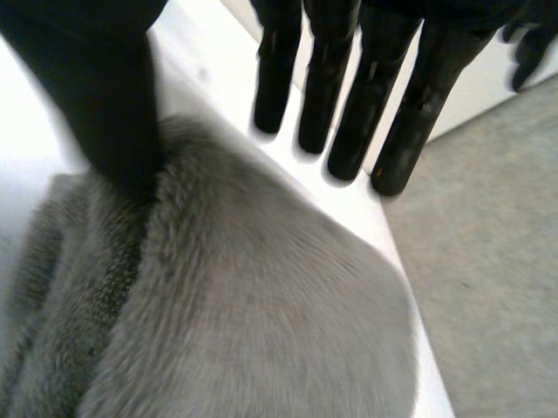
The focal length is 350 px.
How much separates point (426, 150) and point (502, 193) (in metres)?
0.215

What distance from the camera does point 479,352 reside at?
1.908 feet

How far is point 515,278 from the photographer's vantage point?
599 mm

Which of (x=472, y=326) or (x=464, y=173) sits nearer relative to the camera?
(x=472, y=326)

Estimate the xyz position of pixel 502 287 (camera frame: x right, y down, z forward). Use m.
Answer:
(0.402, 0.145, 0.604)

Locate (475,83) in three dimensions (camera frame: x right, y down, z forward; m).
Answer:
(0.436, -0.269, 0.743)

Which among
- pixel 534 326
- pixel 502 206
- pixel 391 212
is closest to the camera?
pixel 534 326

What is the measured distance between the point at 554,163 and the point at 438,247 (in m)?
0.264

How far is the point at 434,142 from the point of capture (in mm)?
839

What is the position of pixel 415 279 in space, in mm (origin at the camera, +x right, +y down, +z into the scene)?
(290, 153, 711)

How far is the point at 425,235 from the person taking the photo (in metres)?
0.742

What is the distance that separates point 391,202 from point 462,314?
305 millimetres

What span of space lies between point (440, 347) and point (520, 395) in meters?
0.128

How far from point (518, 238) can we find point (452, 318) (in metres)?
0.190

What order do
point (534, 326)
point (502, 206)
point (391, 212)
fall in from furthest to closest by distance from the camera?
point (391, 212) > point (502, 206) > point (534, 326)

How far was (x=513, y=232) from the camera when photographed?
0.635 metres

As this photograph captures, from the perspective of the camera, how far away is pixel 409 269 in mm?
730

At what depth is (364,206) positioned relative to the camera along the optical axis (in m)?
0.697

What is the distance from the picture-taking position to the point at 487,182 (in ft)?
2.327

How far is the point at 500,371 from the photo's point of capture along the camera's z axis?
552 mm

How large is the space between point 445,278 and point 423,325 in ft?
0.336

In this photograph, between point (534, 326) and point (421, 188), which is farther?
point (421, 188)

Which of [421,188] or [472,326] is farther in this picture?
[421,188]
